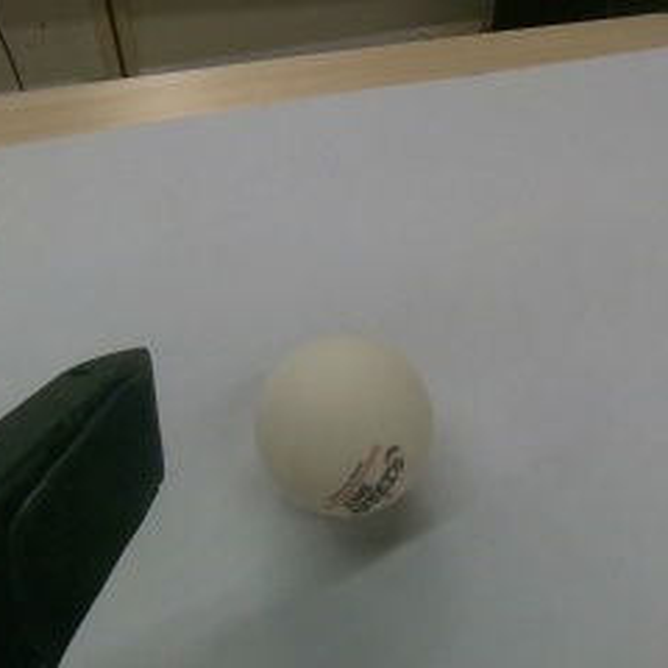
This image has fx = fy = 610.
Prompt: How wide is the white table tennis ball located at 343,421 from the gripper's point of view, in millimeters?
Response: Looks like 37 millimeters.

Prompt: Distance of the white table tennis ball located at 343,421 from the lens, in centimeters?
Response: The depth is 12.1 centimeters.

